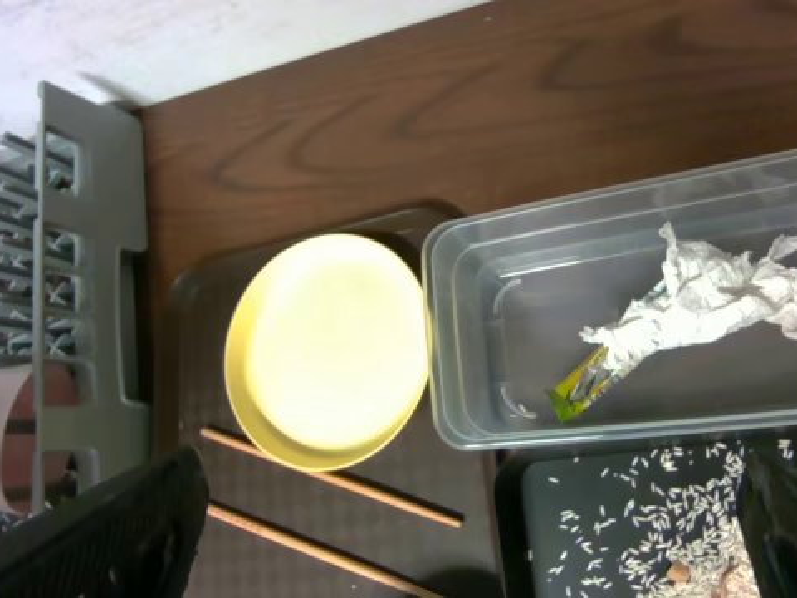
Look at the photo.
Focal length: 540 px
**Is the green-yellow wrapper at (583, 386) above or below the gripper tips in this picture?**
The green-yellow wrapper at (583, 386) appears above the gripper tips in the picture.

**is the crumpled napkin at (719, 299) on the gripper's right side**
yes

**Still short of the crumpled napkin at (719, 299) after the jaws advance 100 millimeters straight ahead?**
yes

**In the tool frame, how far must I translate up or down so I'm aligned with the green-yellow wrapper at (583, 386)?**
The gripper should go 12.0 centimeters down.

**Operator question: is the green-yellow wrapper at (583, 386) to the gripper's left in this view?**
no

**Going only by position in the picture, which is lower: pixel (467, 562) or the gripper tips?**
Pixel (467, 562) is lower in the picture.

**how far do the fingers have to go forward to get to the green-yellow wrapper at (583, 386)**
Around 21.2 centimeters to go.

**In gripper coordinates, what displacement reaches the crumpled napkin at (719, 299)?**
The gripper should go 14.7 centimeters right, 6.0 centimeters down and 21.3 centimeters forward.

